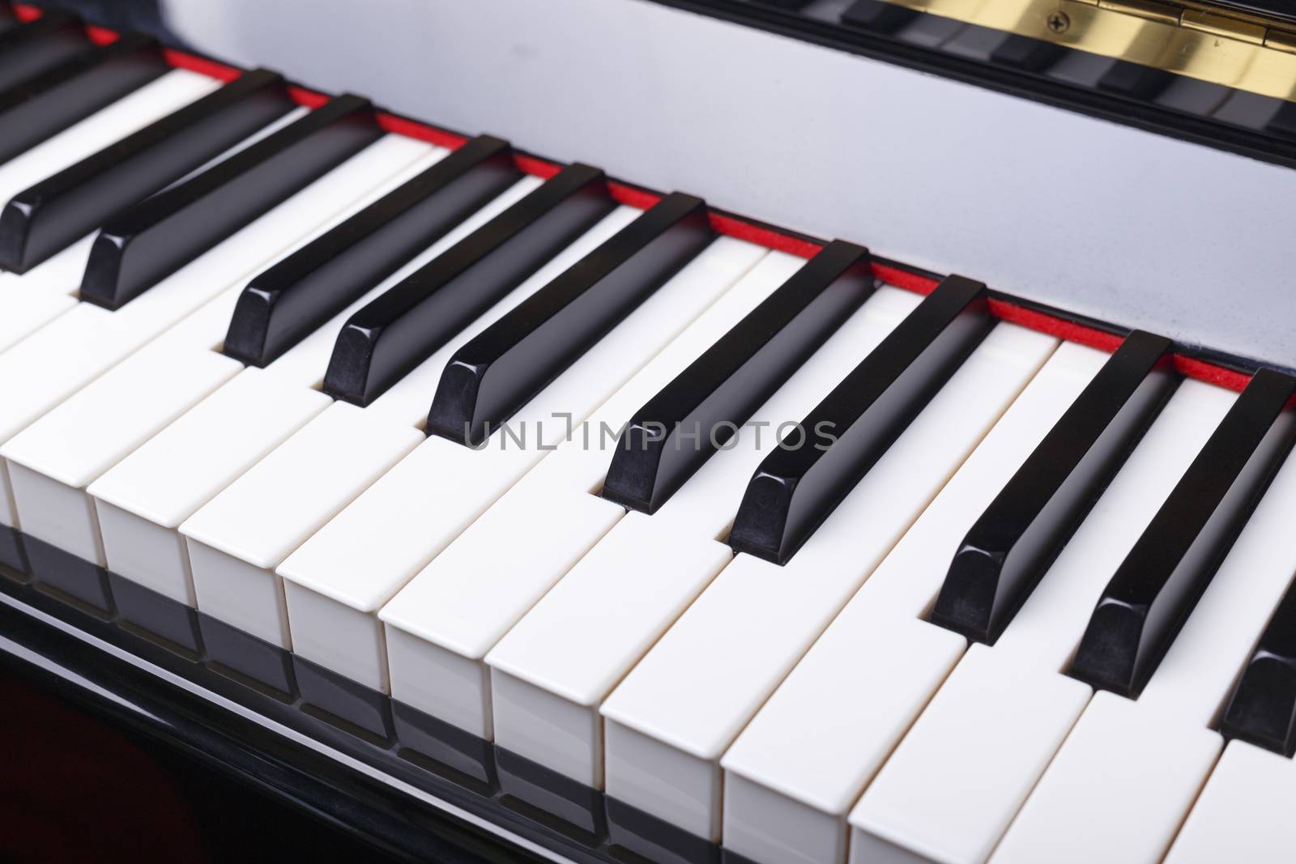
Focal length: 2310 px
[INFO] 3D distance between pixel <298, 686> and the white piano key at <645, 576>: 2.8in
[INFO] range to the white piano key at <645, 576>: 16.6in
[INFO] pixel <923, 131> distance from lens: 19.0in
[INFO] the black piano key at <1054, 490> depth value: 16.8in
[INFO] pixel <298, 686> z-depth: 17.2in
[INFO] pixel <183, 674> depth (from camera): 17.5in
